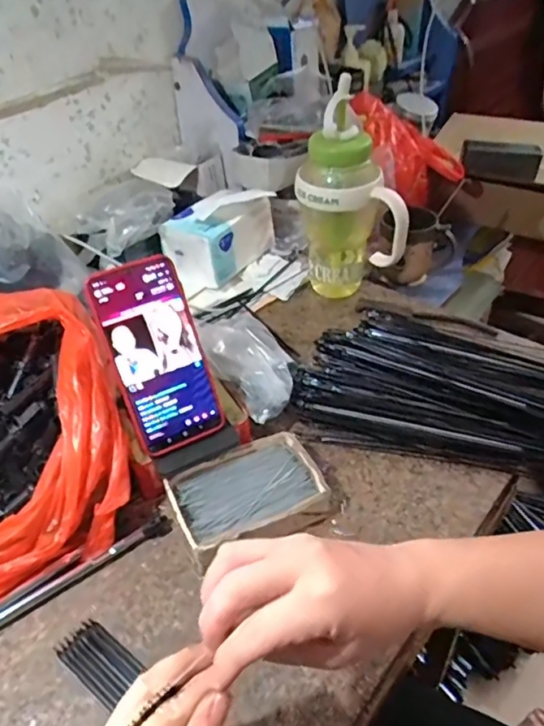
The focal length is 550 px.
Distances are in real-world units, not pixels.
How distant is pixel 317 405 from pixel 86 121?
527 mm

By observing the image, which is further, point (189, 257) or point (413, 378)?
point (189, 257)

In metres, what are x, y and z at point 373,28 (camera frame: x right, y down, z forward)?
(0.210, -0.690, 1.144)

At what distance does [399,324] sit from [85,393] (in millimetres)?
392

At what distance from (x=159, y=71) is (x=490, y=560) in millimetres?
809

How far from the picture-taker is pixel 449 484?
52.6 centimetres

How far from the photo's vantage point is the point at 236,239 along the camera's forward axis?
0.755 metres

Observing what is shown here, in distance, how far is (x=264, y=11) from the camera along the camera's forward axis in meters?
0.861

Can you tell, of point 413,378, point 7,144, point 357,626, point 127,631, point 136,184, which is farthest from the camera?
point 136,184

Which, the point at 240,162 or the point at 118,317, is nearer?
the point at 118,317

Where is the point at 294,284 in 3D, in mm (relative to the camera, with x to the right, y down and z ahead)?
(32, -111, 785)

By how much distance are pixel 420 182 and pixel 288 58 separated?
295 millimetres

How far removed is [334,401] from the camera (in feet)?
1.910

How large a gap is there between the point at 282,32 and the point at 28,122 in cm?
42.1

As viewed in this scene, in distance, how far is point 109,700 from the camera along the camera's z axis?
397 millimetres

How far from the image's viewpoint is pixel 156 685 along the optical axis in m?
0.286

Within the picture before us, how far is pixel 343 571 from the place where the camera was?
0.883 ft

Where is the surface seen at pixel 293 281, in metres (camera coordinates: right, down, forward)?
(0.031, -0.116, 0.788)

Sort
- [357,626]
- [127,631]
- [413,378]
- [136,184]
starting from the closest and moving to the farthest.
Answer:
1. [357,626]
2. [127,631]
3. [413,378]
4. [136,184]

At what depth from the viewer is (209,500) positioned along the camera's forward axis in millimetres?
497

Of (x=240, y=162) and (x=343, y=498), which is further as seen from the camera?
(x=240, y=162)

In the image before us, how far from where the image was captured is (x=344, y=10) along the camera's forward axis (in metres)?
1.108

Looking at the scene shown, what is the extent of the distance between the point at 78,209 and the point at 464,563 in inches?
28.44
